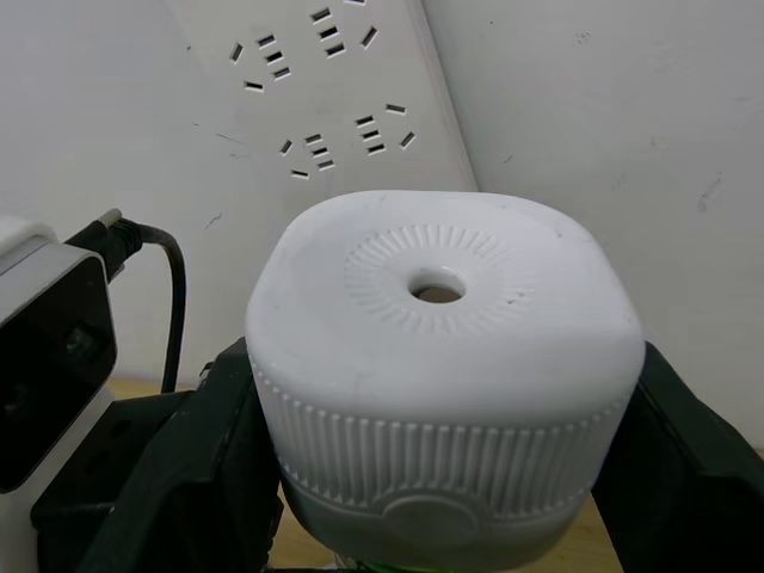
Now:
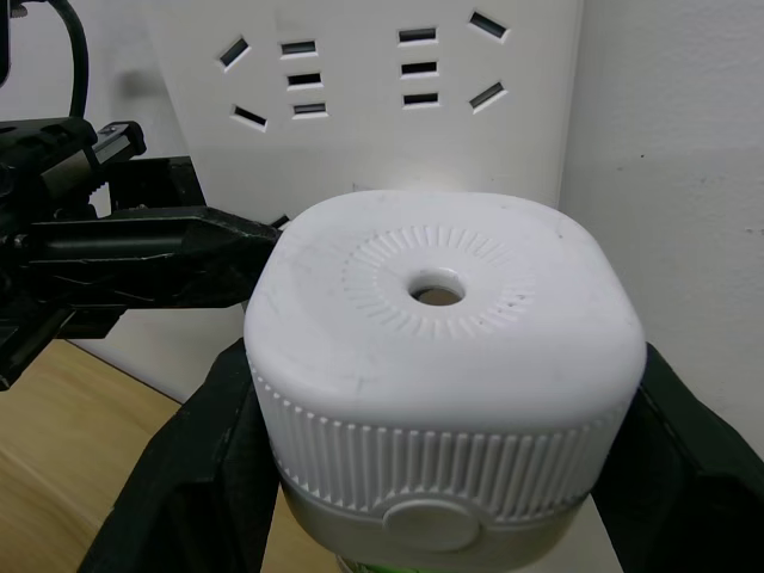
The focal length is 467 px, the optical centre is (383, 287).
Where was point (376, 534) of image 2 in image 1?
on the gripper
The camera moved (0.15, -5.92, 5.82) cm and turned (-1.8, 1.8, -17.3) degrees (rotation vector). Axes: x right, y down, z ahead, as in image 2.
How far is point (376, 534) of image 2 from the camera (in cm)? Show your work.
Match in image 1: it moves with the camera, so can't triangulate
Estimated depth: about 6.6 cm
